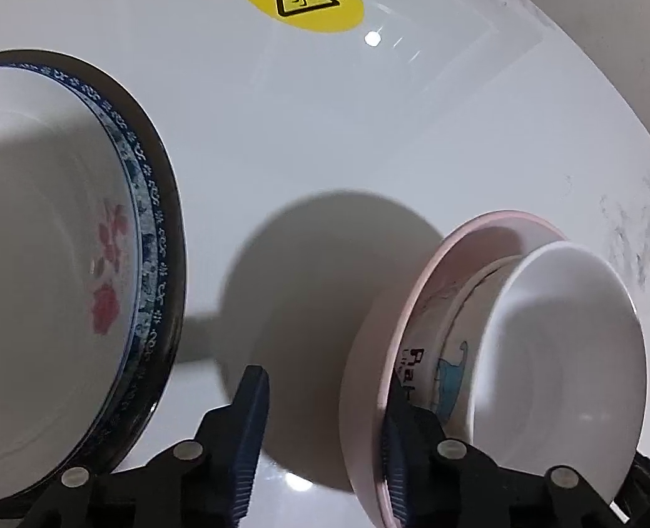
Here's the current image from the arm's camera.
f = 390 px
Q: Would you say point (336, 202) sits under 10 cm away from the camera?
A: no
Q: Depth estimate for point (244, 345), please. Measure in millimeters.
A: Maybe 164 mm.
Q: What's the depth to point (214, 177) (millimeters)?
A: About 175 mm.
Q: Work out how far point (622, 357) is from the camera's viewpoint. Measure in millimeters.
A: It's roughly 130 mm from the lens.
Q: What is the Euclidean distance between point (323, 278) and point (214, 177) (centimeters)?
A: Around 7.2 cm.
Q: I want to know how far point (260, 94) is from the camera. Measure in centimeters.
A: It's roughly 19.5 cm from the lens.
